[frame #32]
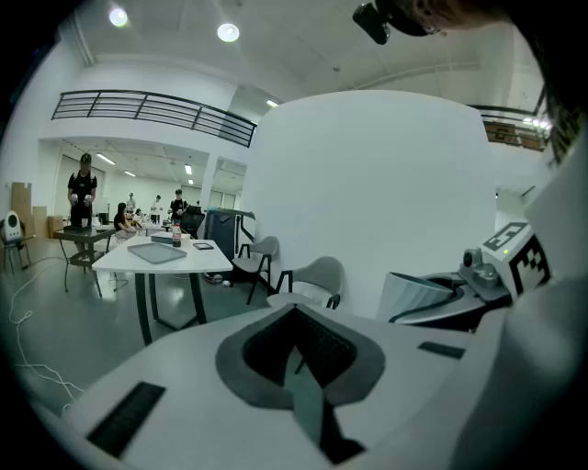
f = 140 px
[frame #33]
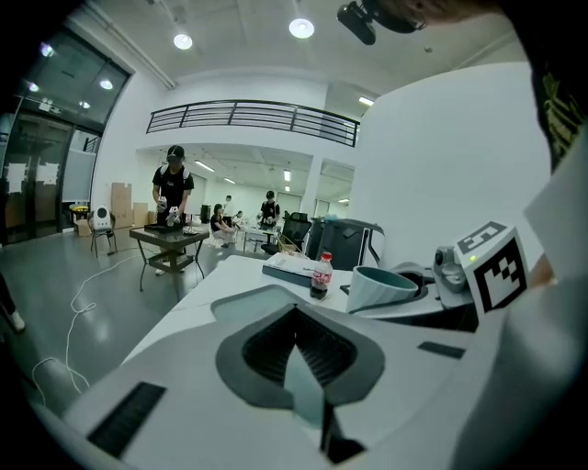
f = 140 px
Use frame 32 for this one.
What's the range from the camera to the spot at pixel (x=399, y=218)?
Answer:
~0.821 meters
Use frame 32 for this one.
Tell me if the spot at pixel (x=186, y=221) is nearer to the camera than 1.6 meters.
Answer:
No
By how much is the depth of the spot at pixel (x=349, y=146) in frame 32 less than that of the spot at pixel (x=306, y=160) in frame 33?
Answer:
1.940 meters
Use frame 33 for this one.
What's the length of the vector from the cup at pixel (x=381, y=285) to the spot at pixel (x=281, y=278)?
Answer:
~0.451 meters
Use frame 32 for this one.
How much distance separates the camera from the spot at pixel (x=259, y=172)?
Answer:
~2.556 meters
